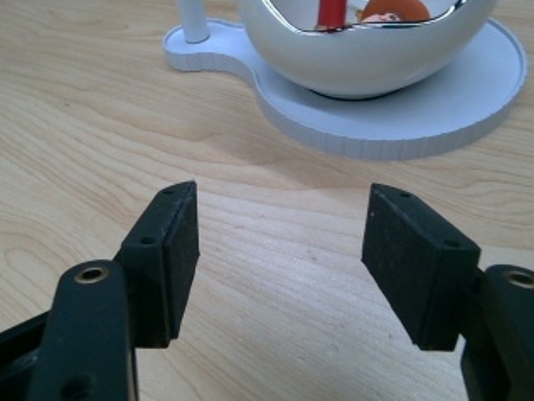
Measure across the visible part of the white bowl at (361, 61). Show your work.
True span ≈ 10.3 cm
Edges: (255, 48), (462, 48)
Span in pixels = 462 - 255 = 207 px
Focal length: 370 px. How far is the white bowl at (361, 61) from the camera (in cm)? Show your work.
Depth = focal length * true span / span in pixels = 370 * 10.3 / 207 = 18.4 cm
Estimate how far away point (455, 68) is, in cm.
22.2
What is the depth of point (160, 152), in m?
0.236
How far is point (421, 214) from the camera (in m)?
0.085
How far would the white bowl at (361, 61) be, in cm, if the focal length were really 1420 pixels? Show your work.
Depth = focal length * true span / span in pixels = 1420 * 10.3 / 207 = 70.7 cm
